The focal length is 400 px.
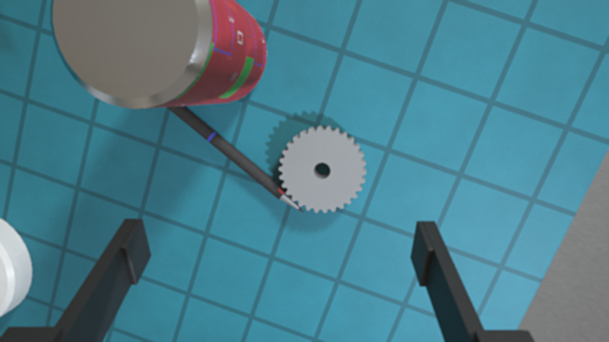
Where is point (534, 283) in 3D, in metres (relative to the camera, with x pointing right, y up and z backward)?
(0.161, -0.079, -0.282)

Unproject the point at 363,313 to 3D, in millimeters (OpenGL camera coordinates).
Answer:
(43, -105, -299)

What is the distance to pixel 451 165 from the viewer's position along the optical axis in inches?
10.73

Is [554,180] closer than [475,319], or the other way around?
[475,319]

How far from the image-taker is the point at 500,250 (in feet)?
0.919

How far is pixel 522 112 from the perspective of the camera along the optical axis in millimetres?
262

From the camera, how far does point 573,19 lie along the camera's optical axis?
249mm

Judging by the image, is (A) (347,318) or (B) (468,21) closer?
(B) (468,21)

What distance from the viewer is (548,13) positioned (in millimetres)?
250

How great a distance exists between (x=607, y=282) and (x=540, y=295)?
0.150m

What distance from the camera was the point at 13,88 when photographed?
0.292 metres

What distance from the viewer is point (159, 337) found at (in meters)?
0.319

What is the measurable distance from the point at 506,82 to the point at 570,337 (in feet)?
3.222

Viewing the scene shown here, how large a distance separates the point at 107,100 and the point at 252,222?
0.500ft

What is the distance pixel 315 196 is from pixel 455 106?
0.109m

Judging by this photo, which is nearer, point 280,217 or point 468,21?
point 468,21

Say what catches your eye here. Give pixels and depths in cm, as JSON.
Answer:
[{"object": "gear", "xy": [316, 183], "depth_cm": 26.9}, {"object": "can", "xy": [160, 50], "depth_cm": 15.5}, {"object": "pen", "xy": [233, 154], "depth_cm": 27.7}]

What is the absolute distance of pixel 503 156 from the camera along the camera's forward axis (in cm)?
26.8
